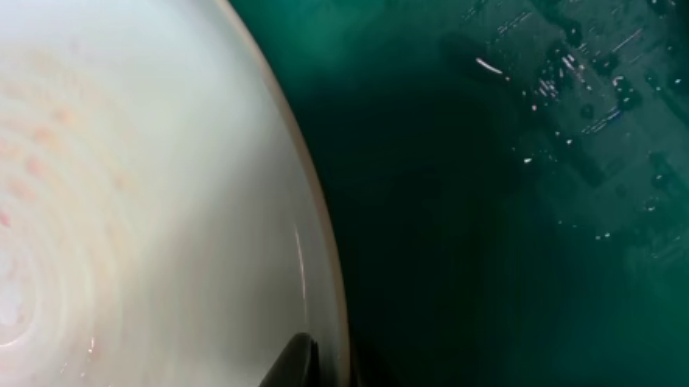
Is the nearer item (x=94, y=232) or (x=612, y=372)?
(x=612, y=372)

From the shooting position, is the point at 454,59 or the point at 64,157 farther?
the point at 64,157

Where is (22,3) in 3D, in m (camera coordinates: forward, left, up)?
(0.109, 0.072, 0.043)

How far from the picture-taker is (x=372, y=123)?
97mm

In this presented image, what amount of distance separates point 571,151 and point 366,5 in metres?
0.046

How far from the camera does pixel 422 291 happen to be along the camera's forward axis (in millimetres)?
99

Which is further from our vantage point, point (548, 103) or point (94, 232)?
point (94, 232)

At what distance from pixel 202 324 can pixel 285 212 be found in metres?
0.033

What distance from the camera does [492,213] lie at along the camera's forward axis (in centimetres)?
9.4

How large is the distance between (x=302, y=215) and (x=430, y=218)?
25mm

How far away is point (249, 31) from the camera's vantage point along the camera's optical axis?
100mm

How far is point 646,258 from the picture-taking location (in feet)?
0.294

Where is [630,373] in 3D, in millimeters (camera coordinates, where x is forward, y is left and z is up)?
(93, -51, -32)

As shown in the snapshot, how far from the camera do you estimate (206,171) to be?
0.105 m

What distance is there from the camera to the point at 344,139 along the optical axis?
0.098 meters

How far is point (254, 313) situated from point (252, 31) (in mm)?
58

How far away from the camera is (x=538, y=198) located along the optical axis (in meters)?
0.092

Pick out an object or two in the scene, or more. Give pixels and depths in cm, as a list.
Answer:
- turquoise tray floor (584, 72): 8.8 cm
